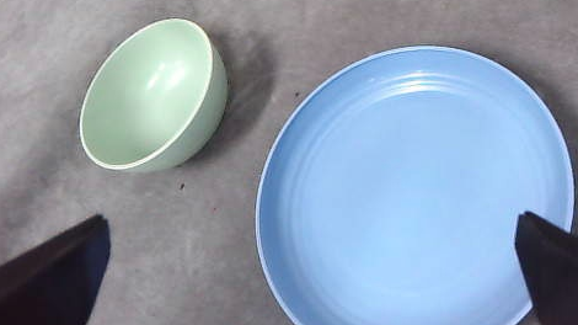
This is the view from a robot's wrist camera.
**Question:** If the blue plate seen at x=402, y=174 were shoved to the right across the picture, would it head toward the middle or the edge?
**Answer:** the edge

**Question:** Would taping a card over the left half of the image leave the blue plate seen at x=402, y=174 mostly uncovered?
**Answer:** yes

**Question:** Splitting the photo down the middle, which half would be wrong to throw away if the green bowl seen at x=153, y=106 is needed, left or right?
**Answer:** left

**Question:** If the green bowl seen at x=153, y=106 were knocked straight sideways toward the closer of the photo's left and right edges, which edge would it head for, right or left?
**Answer:** left

